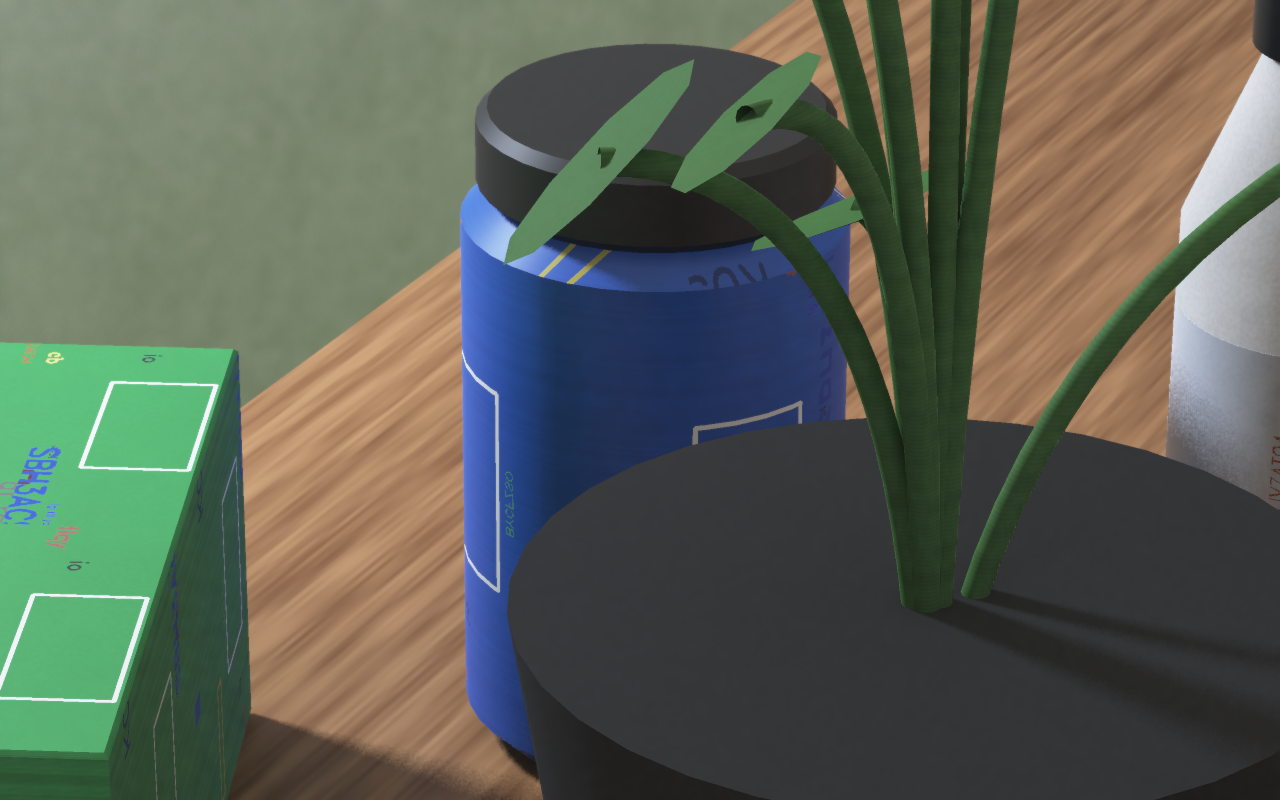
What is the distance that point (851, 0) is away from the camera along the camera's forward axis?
1.16 metres

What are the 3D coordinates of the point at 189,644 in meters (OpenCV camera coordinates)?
(-0.074, 0.040, 0.743)

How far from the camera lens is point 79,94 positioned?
50.53 inches

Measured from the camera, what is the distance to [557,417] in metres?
0.77

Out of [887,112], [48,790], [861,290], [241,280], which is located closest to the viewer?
[887,112]

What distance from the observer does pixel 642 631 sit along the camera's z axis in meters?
0.63

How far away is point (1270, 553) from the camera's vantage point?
0.65 m

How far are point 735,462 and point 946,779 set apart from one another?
0.317ft

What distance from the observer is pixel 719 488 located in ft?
2.19

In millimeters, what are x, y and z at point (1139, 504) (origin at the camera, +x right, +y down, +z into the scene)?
(73, 15, 663)

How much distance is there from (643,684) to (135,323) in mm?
742

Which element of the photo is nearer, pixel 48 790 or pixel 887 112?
pixel 887 112

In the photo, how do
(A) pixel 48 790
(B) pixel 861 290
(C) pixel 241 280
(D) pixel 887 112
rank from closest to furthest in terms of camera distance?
(D) pixel 887 112 < (A) pixel 48 790 < (B) pixel 861 290 < (C) pixel 241 280

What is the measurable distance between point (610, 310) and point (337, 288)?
0.70 metres

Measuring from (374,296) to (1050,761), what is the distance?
35.04 inches

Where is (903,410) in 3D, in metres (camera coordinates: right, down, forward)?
(0.036, 0.001, 0.616)

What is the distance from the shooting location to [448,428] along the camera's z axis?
3.056 ft

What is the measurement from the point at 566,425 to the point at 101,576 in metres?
0.09

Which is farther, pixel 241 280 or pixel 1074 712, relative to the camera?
pixel 241 280

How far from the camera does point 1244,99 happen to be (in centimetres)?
75.8

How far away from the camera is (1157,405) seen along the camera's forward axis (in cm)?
94.3

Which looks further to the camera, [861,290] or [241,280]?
[241,280]

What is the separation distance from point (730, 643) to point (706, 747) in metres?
0.03
